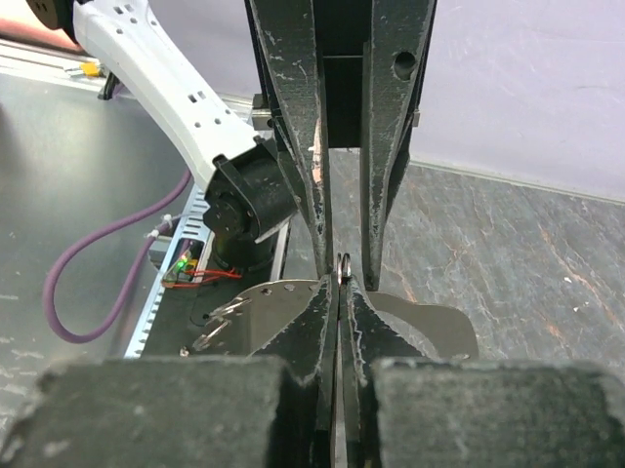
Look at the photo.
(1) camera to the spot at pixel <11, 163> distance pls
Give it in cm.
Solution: It's about 52.9 centimetres away.
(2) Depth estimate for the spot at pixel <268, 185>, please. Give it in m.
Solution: Approximately 0.380 metres.
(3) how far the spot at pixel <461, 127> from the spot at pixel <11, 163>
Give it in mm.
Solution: About 637 millimetres, straight-line.
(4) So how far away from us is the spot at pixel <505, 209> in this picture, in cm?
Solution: I'd estimate 61.8 centimetres.
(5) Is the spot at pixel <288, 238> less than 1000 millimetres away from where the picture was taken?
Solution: yes
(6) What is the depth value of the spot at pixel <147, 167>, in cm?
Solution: Roughly 55.9 centimetres from the viewpoint.
